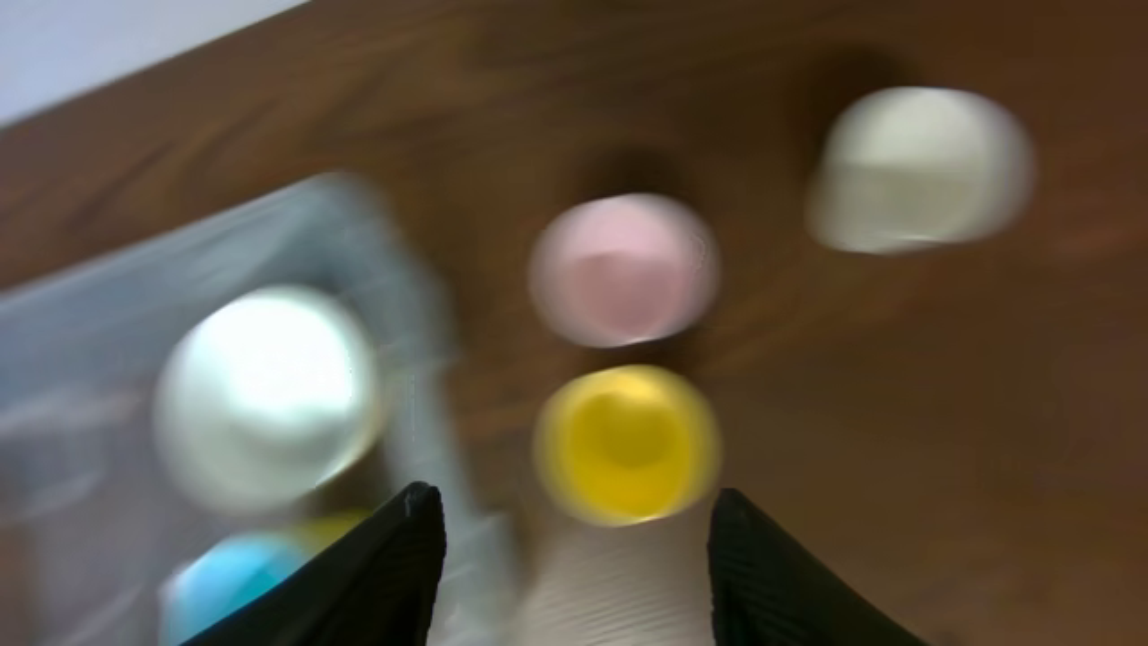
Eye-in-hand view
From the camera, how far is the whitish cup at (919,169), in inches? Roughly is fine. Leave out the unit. 12
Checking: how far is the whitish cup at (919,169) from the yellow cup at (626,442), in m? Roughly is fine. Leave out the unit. 0.22
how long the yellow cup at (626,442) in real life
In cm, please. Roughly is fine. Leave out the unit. 12
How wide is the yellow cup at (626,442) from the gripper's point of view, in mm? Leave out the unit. 75
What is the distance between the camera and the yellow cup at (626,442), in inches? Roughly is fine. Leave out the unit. 12
